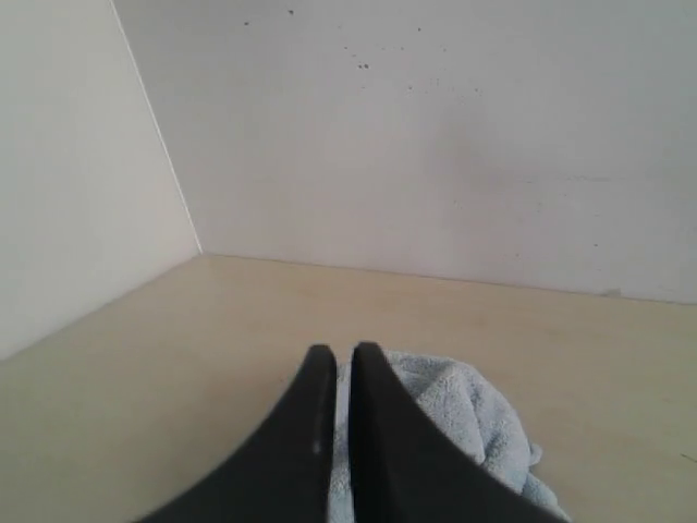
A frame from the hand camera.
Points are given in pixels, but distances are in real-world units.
distance from point column 529, row 353 to point column 639, row 384?
10.8cm
distance from point column 190, row 255 to point column 176, row 420?
59.0cm
distance from point column 38, row 500 to point column 425, row 123?
59.9cm
